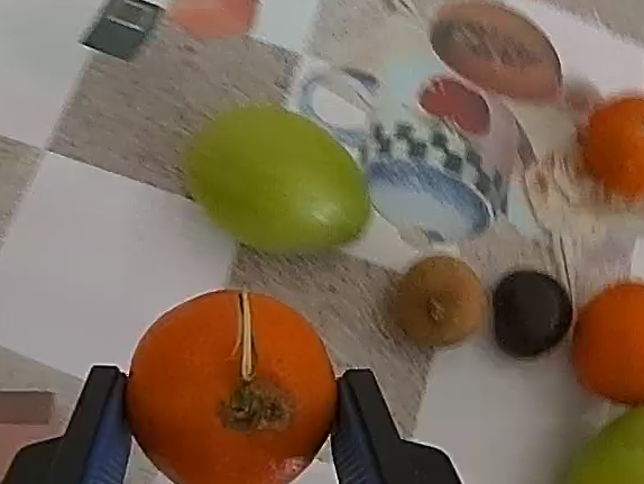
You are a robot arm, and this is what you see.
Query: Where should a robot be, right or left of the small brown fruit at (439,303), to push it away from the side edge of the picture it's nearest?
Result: right
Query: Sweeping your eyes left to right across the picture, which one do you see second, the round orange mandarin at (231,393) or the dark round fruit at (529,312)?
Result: the dark round fruit
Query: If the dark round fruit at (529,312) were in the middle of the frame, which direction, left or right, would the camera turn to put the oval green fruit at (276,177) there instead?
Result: left
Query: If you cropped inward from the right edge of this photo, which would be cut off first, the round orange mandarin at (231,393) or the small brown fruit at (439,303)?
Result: the small brown fruit
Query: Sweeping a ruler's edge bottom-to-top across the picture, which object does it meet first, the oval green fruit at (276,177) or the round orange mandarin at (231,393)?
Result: the round orange mandarin
